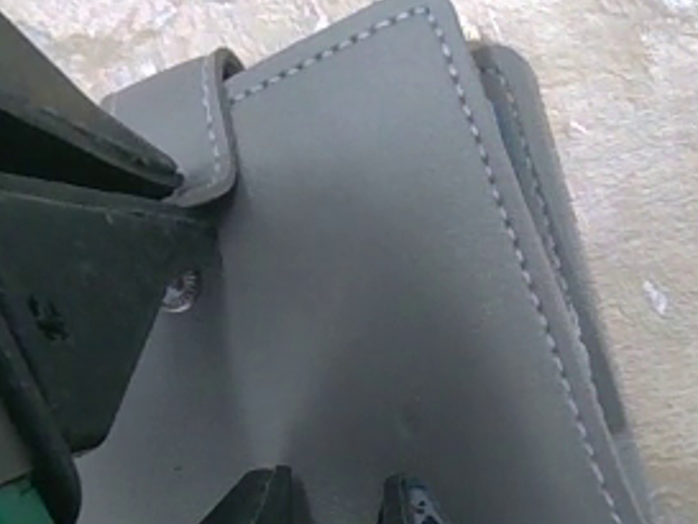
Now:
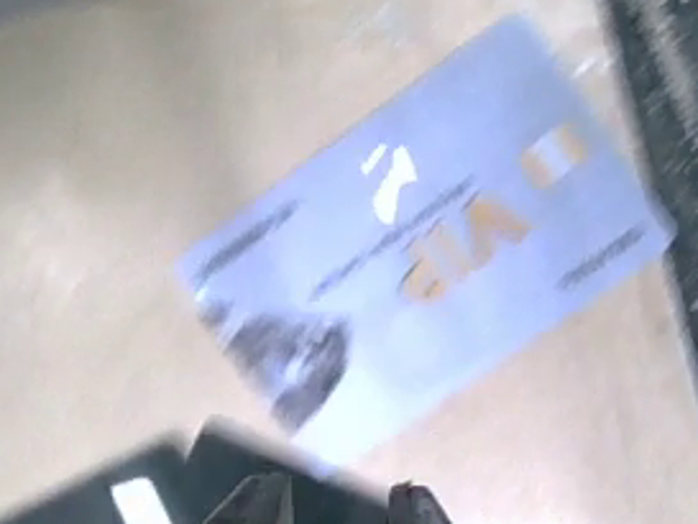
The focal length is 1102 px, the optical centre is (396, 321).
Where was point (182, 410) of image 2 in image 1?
out of view
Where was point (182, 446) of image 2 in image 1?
out of view
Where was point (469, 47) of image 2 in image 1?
out of view
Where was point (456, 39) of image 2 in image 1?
out of view
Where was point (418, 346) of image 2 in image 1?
out of view
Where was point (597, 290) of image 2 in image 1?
out of view
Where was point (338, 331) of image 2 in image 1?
out of view
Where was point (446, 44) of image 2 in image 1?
out of view
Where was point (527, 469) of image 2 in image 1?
out of view
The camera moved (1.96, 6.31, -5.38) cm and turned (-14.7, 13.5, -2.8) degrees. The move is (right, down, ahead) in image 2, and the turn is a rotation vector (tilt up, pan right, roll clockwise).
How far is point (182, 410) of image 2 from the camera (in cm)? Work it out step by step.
Same point in image 1: out of view, so can't triangulate
Depth by eye ~ 22.8 cm
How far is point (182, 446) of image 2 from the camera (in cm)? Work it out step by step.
Same point in image 1: out of view, so can't triangulate
Depth by eye ~ 22.9 cm
